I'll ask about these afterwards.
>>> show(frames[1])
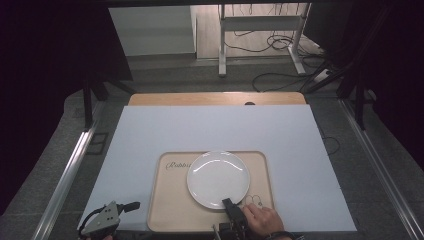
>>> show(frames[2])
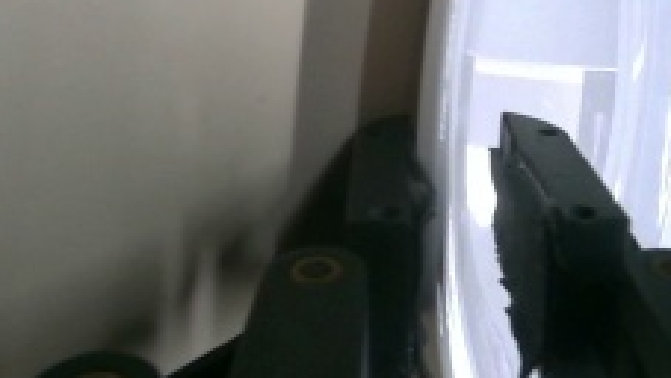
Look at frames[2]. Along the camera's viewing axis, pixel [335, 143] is 87 mm out.
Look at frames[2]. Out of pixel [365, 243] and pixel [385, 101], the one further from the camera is pixel [385, 101].
